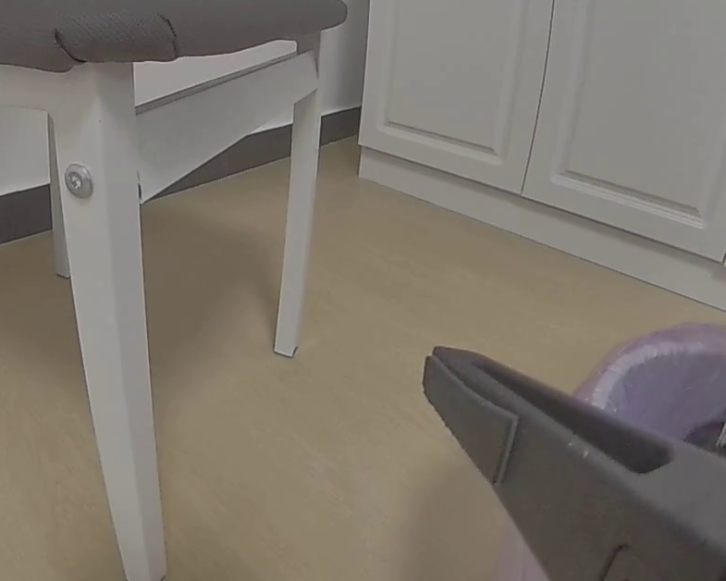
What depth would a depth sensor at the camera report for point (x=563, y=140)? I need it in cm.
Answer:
87.8 centimeters
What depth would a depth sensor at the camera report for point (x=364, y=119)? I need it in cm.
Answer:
108.4 centimeters
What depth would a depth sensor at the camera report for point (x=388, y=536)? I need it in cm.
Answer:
46.9 centimeters
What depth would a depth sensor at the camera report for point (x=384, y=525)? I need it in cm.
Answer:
47.7 centimeters
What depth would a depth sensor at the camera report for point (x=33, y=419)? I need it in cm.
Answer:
45.8 centimeters
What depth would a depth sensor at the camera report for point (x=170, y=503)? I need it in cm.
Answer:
44.0 centimeters
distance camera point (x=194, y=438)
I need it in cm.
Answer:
50.7 centimeters
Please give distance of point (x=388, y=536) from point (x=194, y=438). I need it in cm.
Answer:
21.6 centimeters
